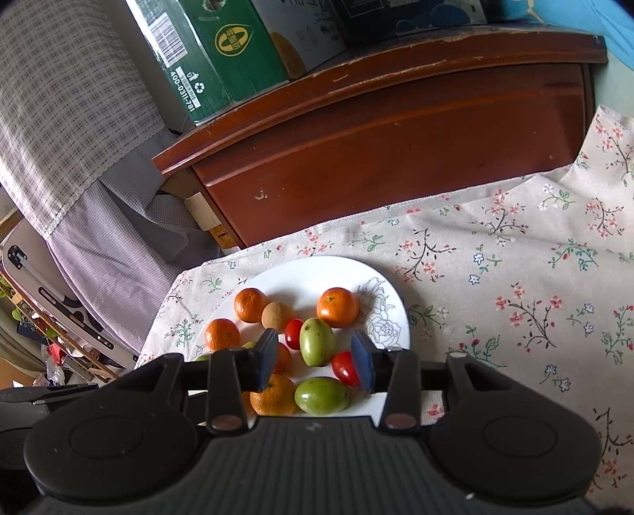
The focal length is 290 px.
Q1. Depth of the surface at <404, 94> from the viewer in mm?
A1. It's 213 millimeters away.

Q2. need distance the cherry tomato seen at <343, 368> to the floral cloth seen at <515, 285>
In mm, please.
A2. Close to 147 millimeters.

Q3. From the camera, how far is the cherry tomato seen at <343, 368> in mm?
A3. Roughly 187 millimeters from the viewpoint.

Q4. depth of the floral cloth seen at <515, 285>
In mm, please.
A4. It's about 191 millimeters away.

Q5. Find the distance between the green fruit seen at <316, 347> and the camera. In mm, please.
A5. Roughly 209 millimeters from the viewpoint.

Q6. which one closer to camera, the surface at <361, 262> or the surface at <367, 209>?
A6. It looks like the surface at <361, 262> is nearer.

